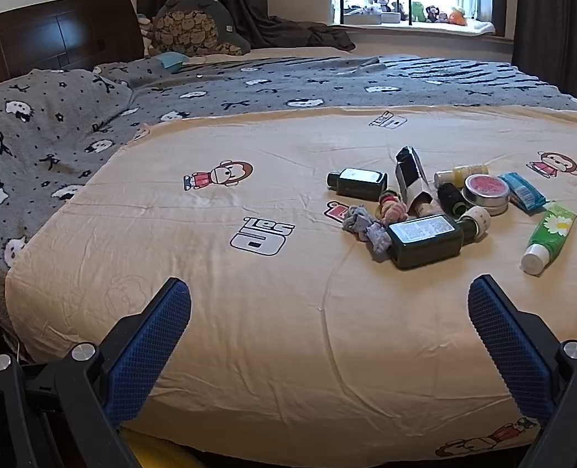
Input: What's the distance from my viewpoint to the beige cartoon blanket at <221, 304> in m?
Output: About 0.331 m
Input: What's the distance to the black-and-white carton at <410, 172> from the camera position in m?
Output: About 0.436 m
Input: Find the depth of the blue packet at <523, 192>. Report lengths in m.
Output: About 0.379 m
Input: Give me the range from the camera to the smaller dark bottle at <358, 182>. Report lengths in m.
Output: About 0.443 m
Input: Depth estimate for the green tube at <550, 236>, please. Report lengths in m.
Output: About 0.316 m
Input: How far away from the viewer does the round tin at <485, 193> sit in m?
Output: About 0.380 m
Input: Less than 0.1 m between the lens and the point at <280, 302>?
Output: No
